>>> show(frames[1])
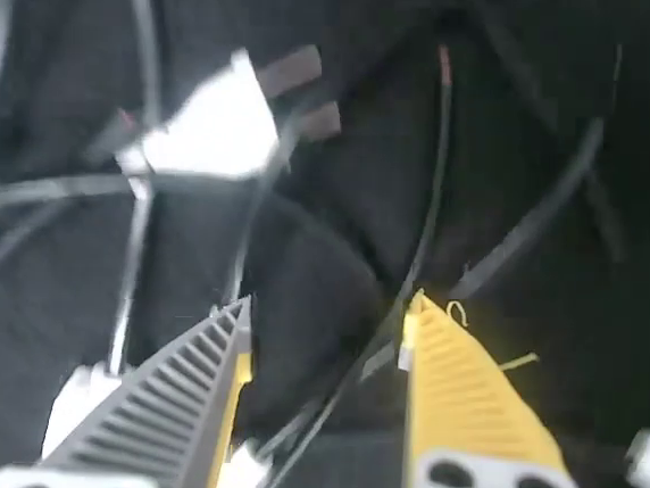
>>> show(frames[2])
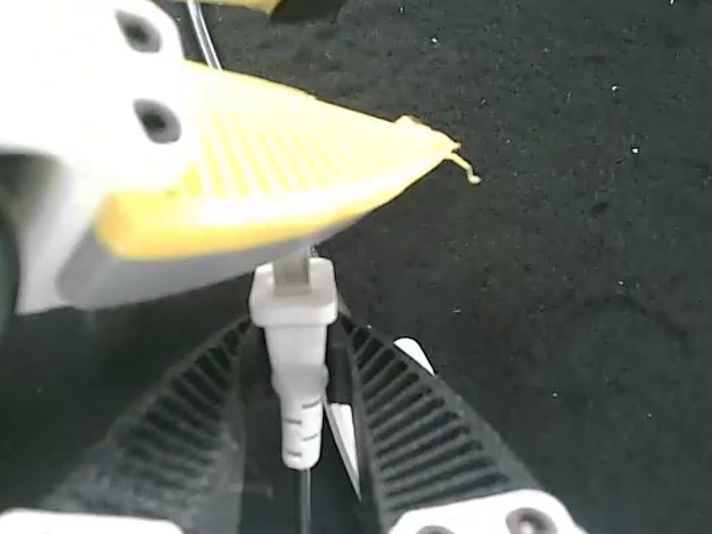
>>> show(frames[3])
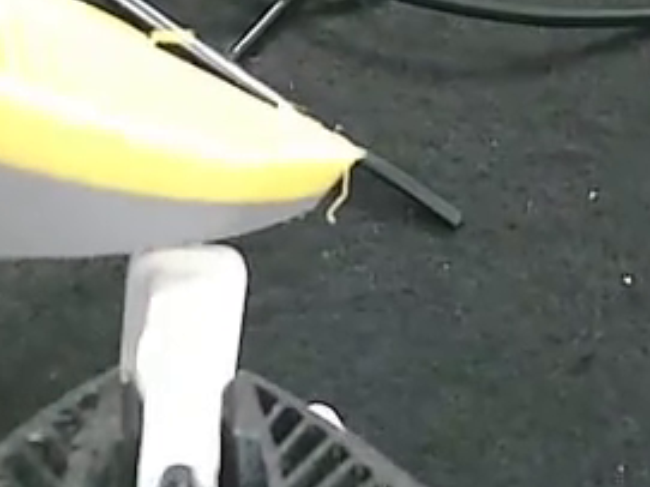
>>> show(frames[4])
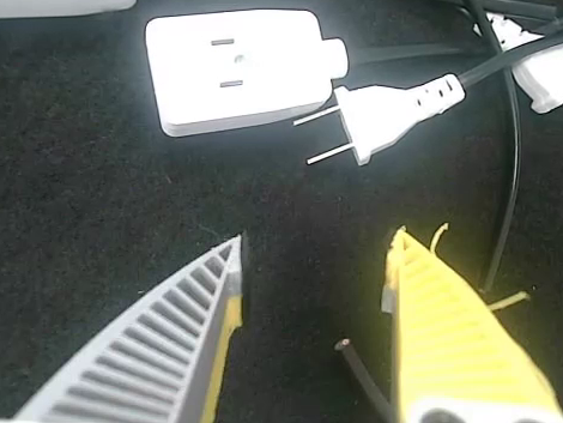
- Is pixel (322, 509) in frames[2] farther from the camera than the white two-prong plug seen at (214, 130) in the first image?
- yes
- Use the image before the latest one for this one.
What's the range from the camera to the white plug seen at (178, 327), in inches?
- 5.1 in
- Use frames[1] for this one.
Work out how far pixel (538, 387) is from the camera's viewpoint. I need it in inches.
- 6.6 in
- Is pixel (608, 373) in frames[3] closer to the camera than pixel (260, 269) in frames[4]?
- no
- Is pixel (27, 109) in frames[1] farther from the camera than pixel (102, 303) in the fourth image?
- no
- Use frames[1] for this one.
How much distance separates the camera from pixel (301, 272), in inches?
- 5.6 in
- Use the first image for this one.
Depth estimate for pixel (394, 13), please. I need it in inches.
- 4.6 in
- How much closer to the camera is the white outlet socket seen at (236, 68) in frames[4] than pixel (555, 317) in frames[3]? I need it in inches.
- 3.7 in
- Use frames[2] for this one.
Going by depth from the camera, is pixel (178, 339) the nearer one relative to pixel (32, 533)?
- no
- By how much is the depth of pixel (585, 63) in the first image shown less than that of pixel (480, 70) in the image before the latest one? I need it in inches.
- 5.8 in
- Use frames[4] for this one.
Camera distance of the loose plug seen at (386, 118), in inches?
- 6.3 in
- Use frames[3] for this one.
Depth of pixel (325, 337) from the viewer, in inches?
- 9.0 in
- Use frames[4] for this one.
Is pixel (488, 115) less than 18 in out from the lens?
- yes
